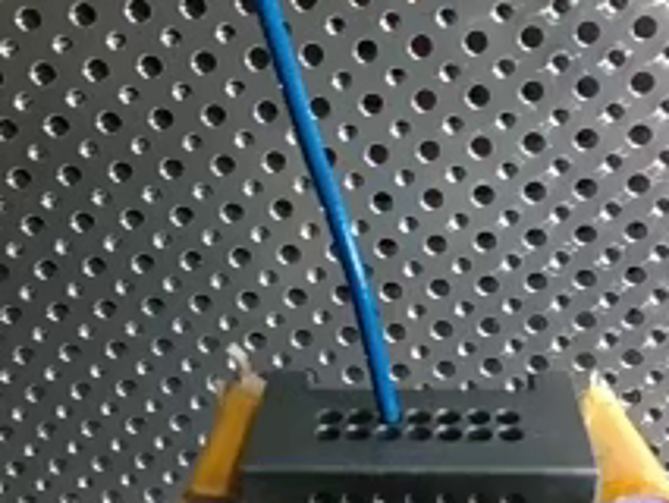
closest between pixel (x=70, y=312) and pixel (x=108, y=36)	pixel (x=108, y=36)
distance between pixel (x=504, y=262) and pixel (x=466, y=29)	9.7 cm
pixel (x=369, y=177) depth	37.0 cm
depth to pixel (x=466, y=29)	34.1 cm
